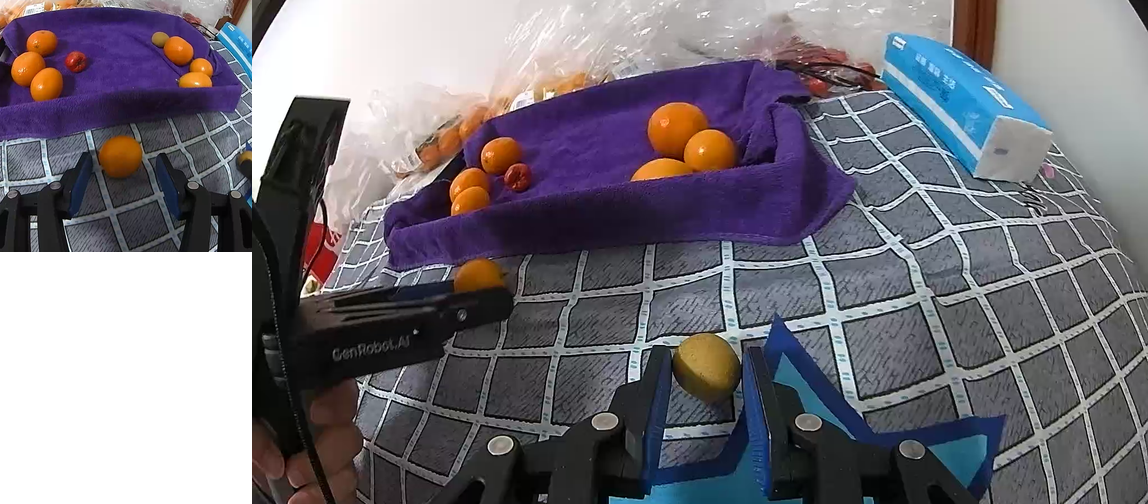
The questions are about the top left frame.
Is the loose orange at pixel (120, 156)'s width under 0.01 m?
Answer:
no
